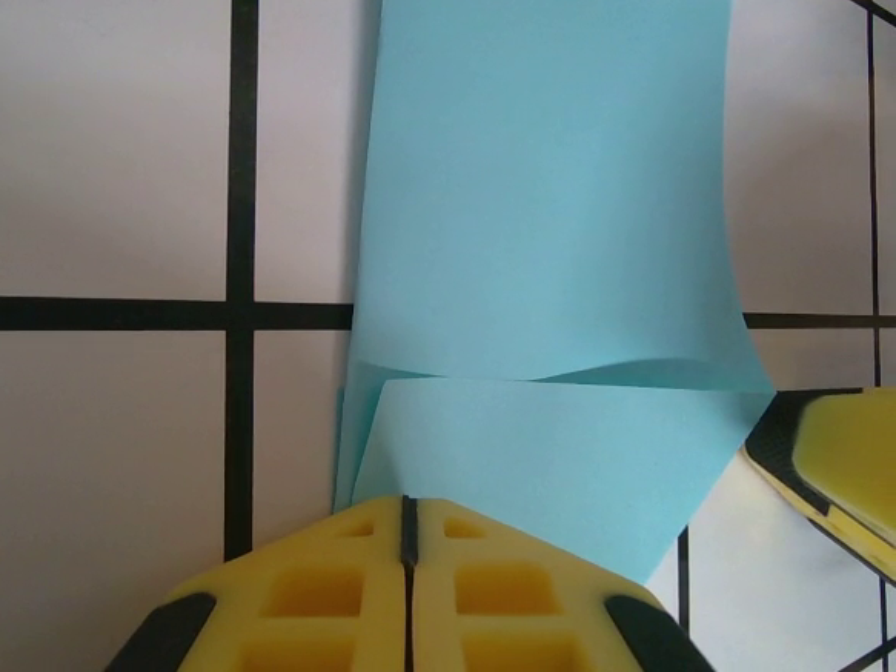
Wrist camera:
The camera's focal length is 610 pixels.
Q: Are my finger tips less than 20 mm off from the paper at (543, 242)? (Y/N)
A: N
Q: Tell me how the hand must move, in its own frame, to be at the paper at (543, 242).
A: 25 mm right, 32 mm up and 39 mm forward
